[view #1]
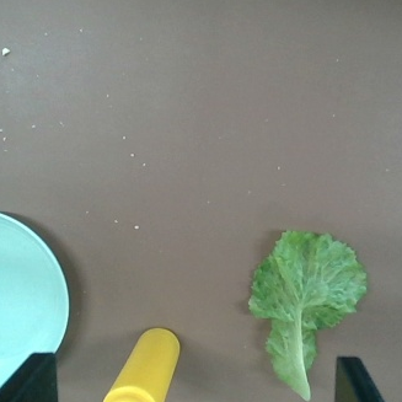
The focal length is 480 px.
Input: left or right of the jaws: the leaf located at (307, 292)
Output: right
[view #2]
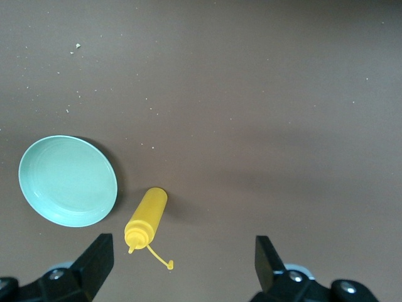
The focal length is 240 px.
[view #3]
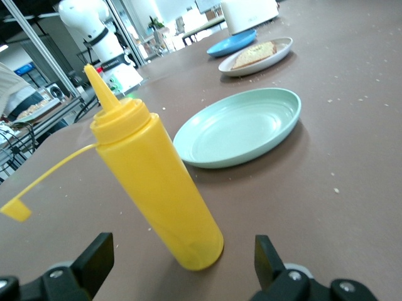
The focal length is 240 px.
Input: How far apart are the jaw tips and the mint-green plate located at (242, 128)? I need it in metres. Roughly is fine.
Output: 0.25
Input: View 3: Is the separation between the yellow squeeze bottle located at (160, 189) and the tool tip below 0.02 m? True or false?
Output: False.
